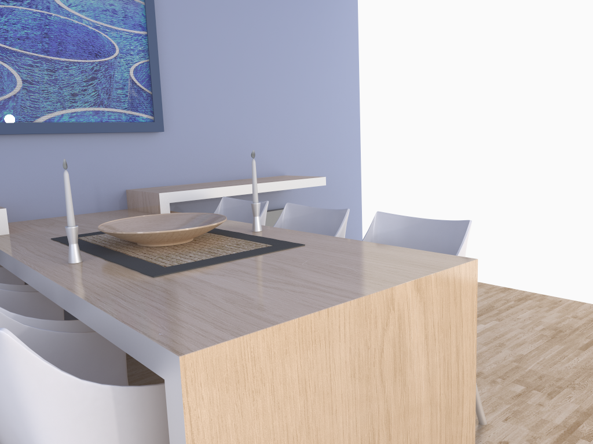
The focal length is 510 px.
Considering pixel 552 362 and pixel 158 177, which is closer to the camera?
pixel 552 362

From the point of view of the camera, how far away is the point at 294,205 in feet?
8.46

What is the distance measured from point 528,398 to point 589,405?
223mm

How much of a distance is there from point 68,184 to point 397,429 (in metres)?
1.26

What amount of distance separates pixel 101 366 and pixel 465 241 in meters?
1.24

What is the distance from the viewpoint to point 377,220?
2.14 meters

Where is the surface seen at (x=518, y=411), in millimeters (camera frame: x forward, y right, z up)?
(2039, 882, -753)

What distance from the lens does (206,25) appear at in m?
3.49

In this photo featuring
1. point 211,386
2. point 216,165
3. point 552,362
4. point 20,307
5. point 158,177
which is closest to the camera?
point 211,386

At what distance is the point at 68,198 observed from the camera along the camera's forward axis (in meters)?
1.69

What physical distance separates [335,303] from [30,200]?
7.64ft

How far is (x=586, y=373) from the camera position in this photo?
234 cm

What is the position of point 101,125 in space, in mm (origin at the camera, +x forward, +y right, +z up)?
(3017, -1148, 566)

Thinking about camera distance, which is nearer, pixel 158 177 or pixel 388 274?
pixel 388 274

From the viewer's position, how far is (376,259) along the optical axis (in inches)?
62.9

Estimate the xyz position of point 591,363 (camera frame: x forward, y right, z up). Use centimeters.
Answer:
(244, 140, -67)

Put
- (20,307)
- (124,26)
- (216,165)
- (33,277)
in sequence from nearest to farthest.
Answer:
(33,277), (20,307), (124,26), (216,165)

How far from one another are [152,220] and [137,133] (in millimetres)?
1228

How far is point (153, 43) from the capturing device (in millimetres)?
3178

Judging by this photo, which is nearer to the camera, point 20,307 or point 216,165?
point 20,307

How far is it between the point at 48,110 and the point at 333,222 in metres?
1.71

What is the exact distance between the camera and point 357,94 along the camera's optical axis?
4501 millimetres

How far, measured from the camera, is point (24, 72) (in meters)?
2.73
